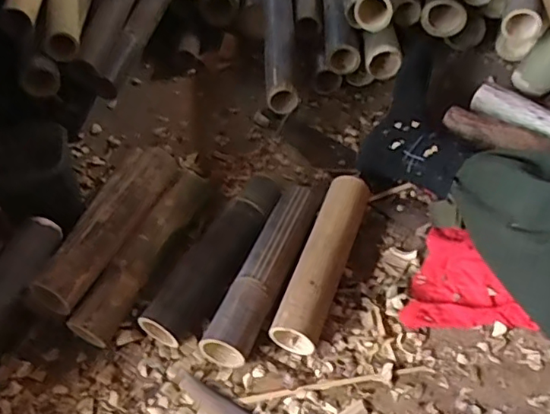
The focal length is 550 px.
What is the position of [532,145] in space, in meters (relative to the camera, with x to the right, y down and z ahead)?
(0.367, -0.087, 0.775)

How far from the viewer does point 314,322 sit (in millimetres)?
621

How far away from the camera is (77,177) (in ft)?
2.848

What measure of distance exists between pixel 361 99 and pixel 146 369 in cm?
58.7

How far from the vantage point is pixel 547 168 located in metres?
0.624

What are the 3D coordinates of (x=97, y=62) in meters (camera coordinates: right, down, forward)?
(-0.276, -0.224, 0.848)

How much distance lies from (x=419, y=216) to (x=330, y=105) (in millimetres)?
280

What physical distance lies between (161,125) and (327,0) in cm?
38.5

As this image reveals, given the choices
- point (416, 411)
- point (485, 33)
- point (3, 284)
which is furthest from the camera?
point (485, 33)

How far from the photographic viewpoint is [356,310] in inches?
26.82

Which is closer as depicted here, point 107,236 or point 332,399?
point 332,399

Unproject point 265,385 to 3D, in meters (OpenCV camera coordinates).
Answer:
(-0.011, 0.203, 0.620)

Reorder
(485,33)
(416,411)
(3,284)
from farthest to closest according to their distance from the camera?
(485,33)
(3,284)
(416,411)

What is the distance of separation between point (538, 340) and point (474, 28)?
0.615 meters

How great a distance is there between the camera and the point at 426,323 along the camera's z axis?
25.93 inches

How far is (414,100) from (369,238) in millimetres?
228

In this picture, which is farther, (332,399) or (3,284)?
(3,284)

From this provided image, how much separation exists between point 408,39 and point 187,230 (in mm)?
561

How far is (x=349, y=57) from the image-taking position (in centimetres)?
90.1

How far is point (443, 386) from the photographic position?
61.7 cm

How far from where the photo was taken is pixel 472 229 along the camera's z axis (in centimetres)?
64.6

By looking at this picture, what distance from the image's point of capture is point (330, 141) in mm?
893
